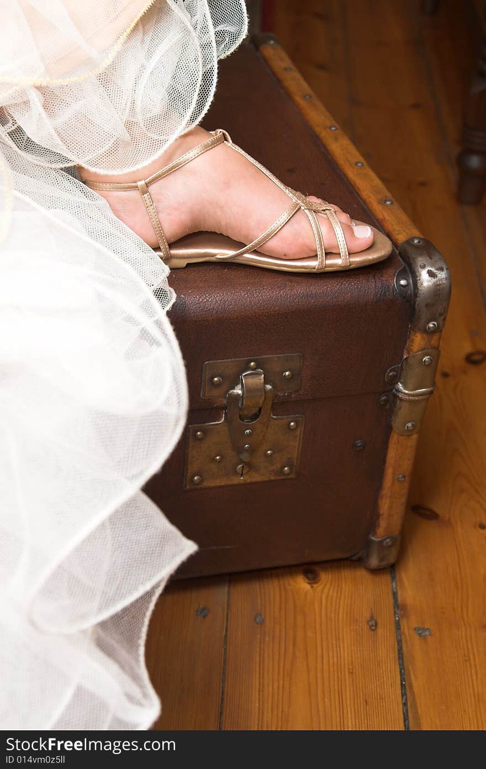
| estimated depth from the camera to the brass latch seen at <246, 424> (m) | 1.042 |
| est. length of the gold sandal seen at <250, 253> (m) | 0.230 |
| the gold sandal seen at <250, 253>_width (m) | 0.072 |
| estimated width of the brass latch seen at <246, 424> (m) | 0.085 |
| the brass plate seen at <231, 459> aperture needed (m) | 0.091 |
